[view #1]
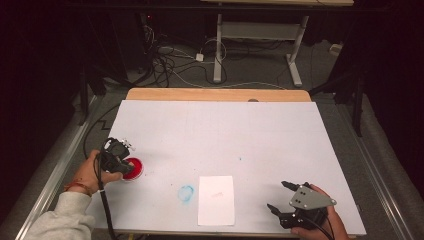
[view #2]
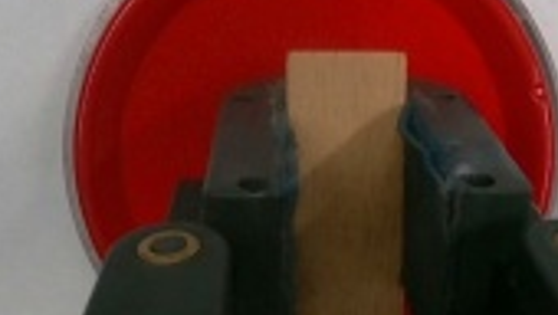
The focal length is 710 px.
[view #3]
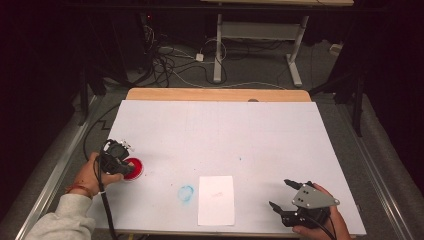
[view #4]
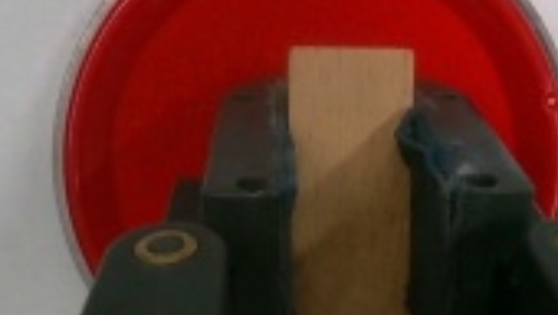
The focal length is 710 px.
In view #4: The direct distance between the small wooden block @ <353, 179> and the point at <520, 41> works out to 3.2 cm.
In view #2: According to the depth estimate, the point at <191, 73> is 11.5 cm from the camera.
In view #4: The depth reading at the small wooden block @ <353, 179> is 9.6 cm.
